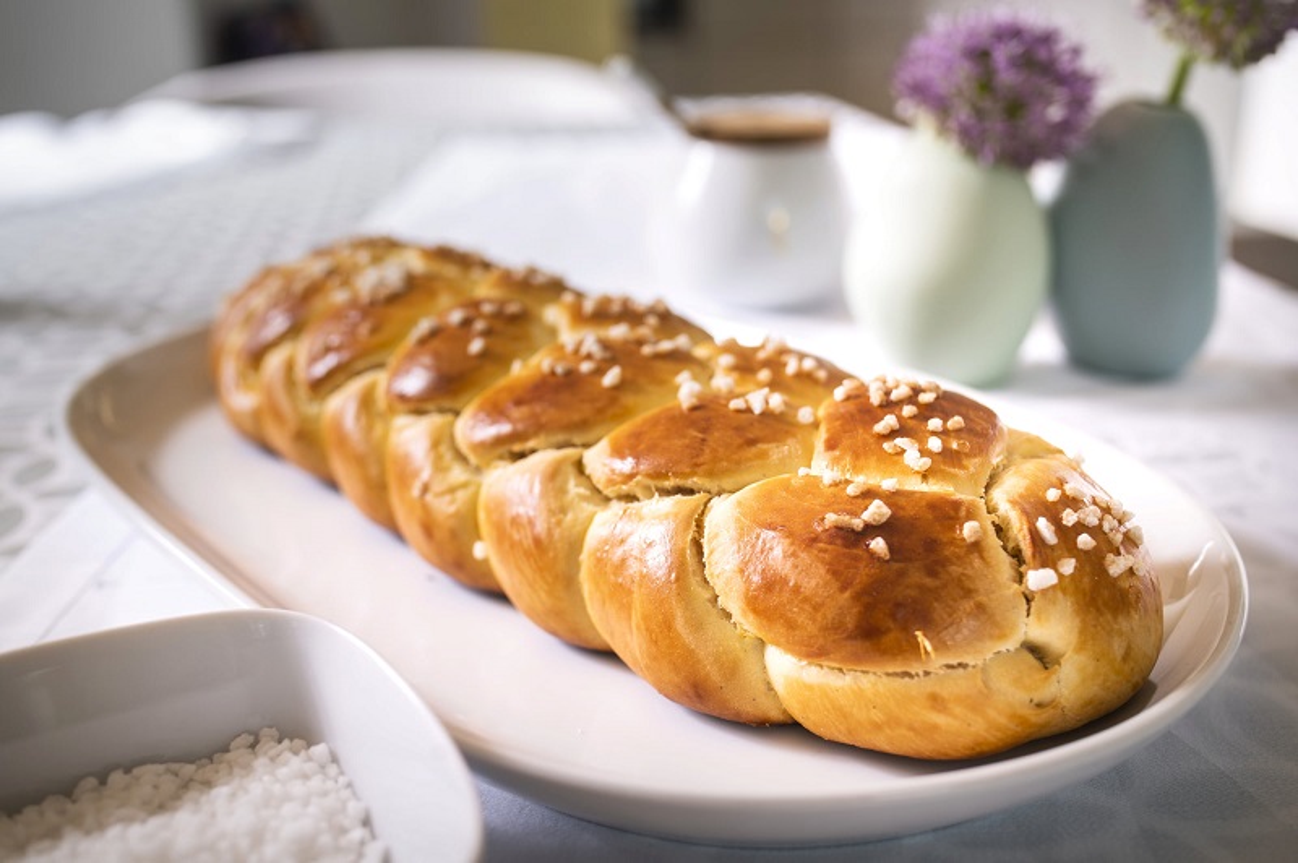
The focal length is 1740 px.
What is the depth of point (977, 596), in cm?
46.4
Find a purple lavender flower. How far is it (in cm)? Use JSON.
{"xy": [998, 88], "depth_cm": 66.4}
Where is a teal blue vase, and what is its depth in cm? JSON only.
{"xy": [1138, 242], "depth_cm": 68.6}
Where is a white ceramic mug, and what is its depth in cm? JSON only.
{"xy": [755, 213], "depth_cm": 78.1}
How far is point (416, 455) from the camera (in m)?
0.570
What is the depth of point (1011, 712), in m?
0.462
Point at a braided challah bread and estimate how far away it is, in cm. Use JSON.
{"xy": [704, 498], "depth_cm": 50.3}
